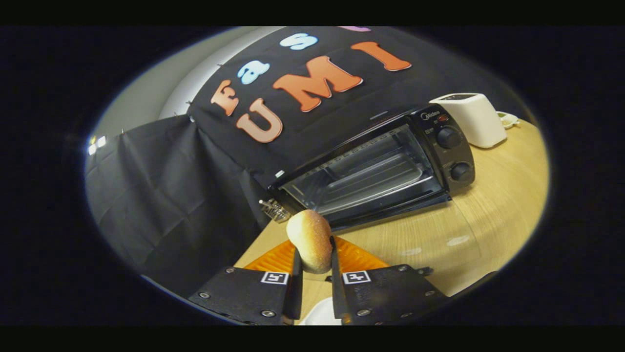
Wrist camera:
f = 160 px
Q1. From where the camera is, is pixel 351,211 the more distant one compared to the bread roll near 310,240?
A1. Yes

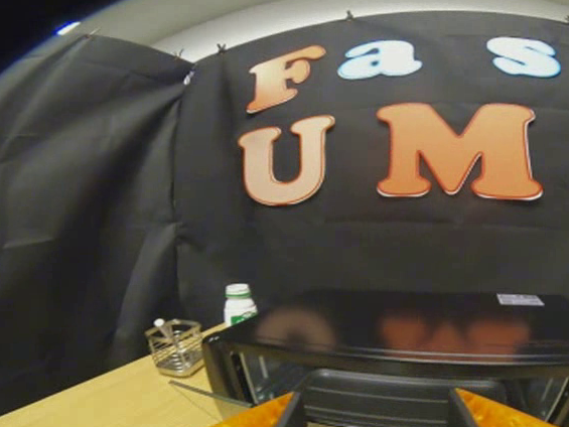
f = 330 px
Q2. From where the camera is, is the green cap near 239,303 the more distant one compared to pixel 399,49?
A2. No

